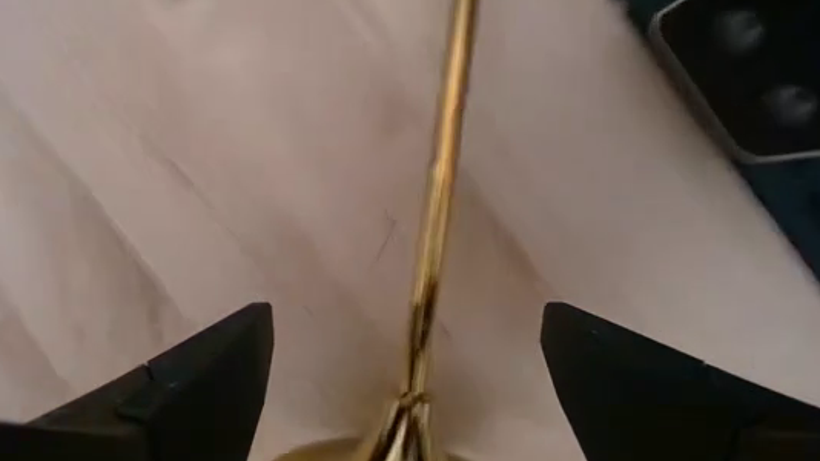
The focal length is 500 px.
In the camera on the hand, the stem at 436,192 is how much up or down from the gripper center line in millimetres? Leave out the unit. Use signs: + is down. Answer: -21
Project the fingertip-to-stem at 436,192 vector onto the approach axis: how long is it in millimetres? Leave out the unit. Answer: 40
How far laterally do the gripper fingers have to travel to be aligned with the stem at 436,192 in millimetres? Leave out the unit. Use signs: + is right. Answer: 10
